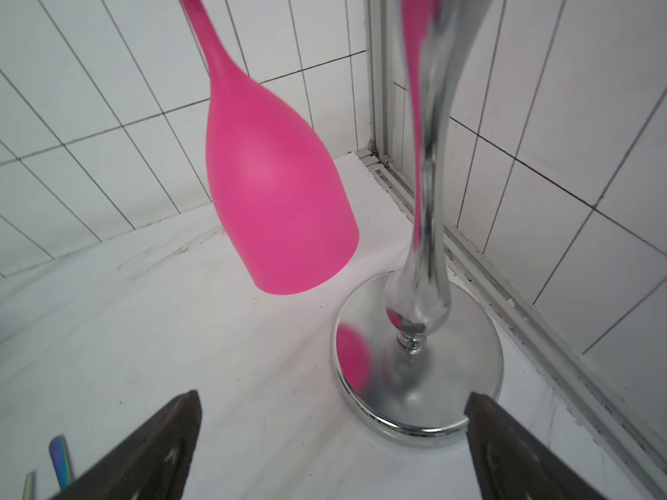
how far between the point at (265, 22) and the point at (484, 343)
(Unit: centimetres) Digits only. 43.0
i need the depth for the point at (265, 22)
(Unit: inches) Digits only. 14.3
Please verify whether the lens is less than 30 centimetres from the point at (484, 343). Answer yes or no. Yes.
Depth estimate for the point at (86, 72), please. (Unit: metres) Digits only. 0.350
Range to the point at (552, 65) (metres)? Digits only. 0.219
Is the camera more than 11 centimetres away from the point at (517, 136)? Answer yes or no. Yes.
